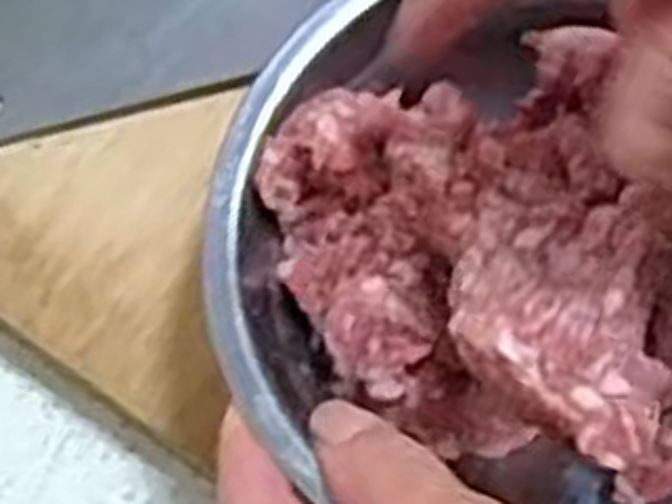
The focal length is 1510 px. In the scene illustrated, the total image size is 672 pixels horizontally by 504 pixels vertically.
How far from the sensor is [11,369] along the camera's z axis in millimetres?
443

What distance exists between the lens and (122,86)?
458mm

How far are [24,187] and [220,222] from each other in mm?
98

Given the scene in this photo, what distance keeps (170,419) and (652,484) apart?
0.430 feet

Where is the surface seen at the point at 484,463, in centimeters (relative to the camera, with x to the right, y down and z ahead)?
(3.9, 5.5, 39.1)

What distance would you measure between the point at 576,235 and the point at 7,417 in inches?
7.04

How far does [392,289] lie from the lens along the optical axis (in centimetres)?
37.0

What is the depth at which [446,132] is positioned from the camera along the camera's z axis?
35.8cm

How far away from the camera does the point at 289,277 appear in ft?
1.251

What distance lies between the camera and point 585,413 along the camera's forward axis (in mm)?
320

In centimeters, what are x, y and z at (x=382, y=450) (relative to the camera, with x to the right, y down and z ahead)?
(1.0, 4.3, 32.8)

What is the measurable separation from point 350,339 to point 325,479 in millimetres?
43

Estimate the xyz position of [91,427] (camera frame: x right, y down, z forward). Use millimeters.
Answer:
(-67, 48, 432)

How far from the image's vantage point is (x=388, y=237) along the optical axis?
372mm

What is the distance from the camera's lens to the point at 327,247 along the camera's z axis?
381mm

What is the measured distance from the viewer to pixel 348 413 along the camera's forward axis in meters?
0.345
